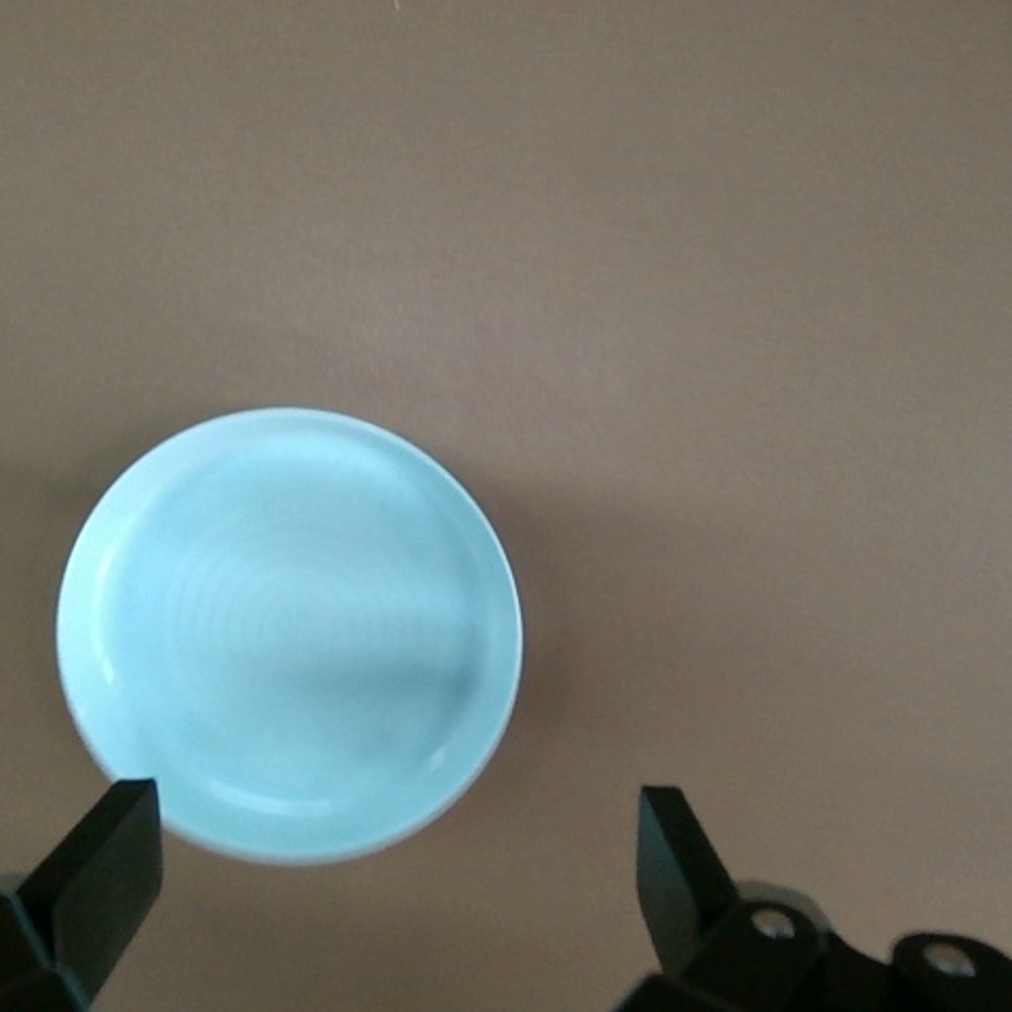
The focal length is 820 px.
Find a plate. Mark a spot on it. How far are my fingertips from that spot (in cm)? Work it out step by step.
Where the fingertips would meet: pixel (407, 806), depth ≈ 16.4 cm
Plate: pixel (289, 612), depth ≈ 34.2 cm
Ahead = object depth − fingertip depth = 34.2 − 16.4 = 17.8 cm
Right of the fingertips ≈ -6.1 cm
Down from the fingertips ≈ -1.7 cm
Straight-line distance = √(ahead² + right² + down²) = √(17.8² + (-6.1)² + (-1.7)²) = 18.9 cm
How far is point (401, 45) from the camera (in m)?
0.317
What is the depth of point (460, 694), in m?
0.344
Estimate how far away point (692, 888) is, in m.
0.114
